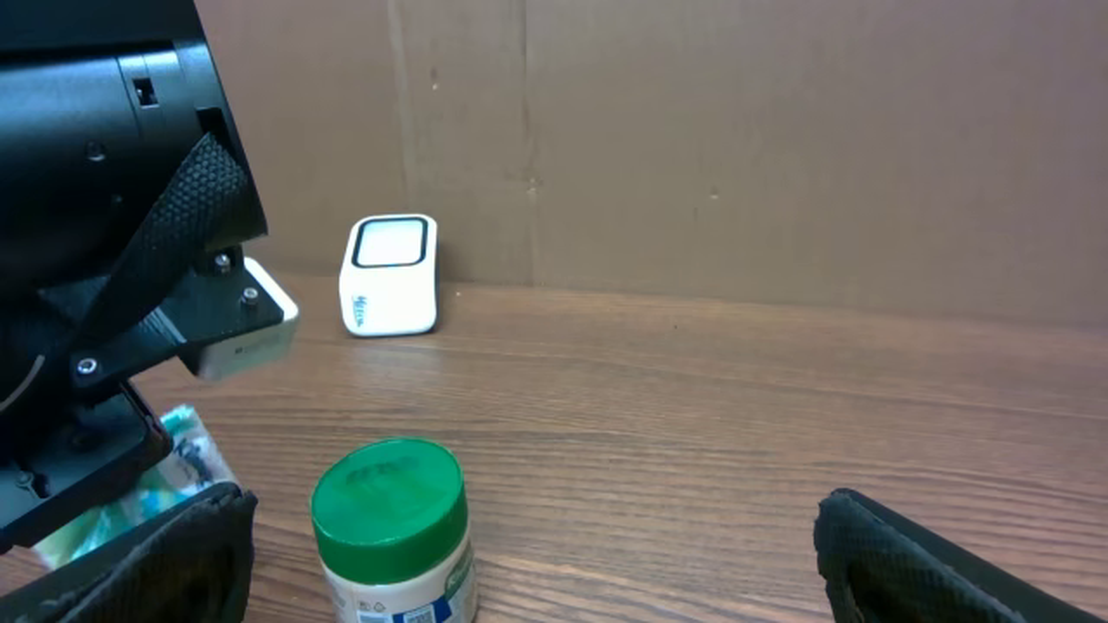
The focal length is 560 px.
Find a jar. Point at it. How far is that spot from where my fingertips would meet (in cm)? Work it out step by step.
Where the fingertips would meet: at (547, 515), depth ~ 9.5 cm
Jar: at (390, 511), depth ~ 23.3 cm
Ahead = object depth - fingertip depth = 23.3 - 9.5 = 13.8 cm
Right of the fingertips ~ -6.6 cm
Down from the fingertips ~ 4.9 cm
Straight-line distance = sqrt(ahead**2 + right**2 + down**2) = sqrt(13.8**2 + (-6.6)**2 + 4.9**2) = 16.1 cm
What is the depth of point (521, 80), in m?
0.57
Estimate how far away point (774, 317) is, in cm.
57.2
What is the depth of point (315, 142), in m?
0.65
